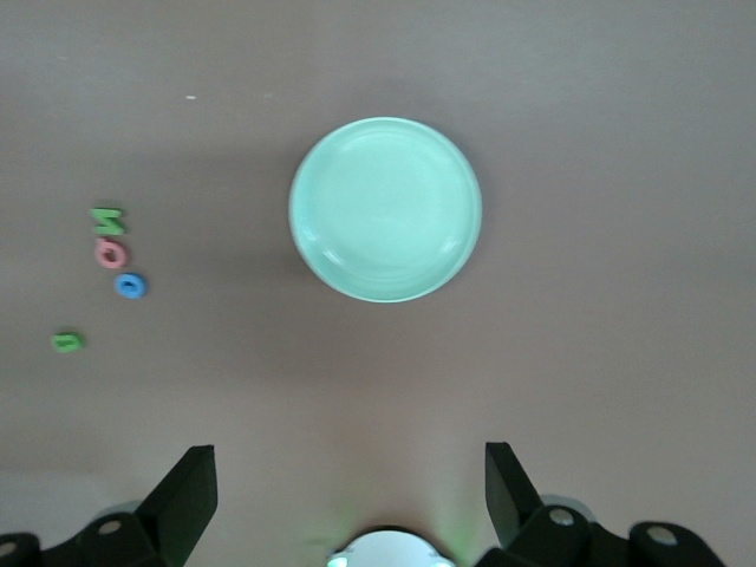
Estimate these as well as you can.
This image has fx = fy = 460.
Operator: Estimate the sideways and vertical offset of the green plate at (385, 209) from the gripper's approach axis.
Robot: Move 2.0 centimetres to the right and 10.3 centimetres up.
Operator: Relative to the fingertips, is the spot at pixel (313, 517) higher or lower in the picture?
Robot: In the picture, the spot at pixel (313, 517) appears lower than the fingertips.
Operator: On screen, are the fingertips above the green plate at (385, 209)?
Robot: No.
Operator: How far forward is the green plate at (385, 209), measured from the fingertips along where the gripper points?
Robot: Around 35.0 centimetres forward.
